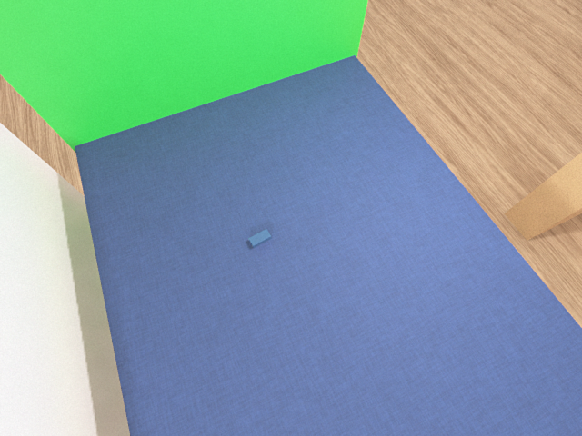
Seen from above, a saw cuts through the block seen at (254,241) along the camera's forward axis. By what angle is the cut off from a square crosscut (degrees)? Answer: Around 31 degrees
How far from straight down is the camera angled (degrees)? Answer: Around 27 degrees
